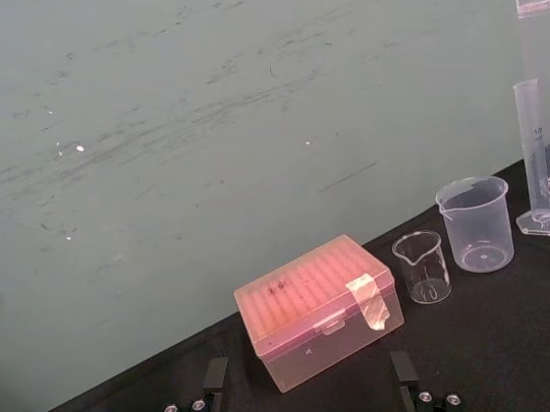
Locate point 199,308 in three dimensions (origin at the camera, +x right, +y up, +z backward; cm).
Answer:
(-13.0, -17.8, -69.9)

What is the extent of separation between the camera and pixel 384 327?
1.051 feet

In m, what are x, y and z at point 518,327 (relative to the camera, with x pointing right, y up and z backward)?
(0.167, -0.083, -0.265)

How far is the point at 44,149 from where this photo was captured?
0.577m

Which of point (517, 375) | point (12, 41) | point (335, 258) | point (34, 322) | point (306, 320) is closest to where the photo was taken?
point (517, 375)

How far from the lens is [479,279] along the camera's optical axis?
326 millimetres

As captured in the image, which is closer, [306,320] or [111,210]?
[306,320]

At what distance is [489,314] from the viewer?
287 mm

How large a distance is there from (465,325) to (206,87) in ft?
1.551

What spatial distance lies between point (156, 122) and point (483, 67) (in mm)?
565

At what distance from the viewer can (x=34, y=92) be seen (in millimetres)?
556

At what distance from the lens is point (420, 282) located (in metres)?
0.325

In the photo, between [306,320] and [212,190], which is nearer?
[306,320]

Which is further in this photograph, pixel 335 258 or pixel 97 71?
pixel 97 71

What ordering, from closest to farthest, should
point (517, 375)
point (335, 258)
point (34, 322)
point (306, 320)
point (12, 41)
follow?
1. point (517, 375)
2. point (306, 320)
3. point (335, 258)
4. point (12, 41)
5. point (34, 322)

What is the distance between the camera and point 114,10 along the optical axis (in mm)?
550

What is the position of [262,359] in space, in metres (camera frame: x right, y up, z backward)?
(-0.010, -0.118, -0.308)

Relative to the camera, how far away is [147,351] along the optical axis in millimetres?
700

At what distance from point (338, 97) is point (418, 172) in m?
0.210

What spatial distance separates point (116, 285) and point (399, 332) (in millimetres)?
488

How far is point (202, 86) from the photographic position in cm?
60.0

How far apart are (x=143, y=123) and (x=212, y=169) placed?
0.119m

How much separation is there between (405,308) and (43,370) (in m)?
0.623
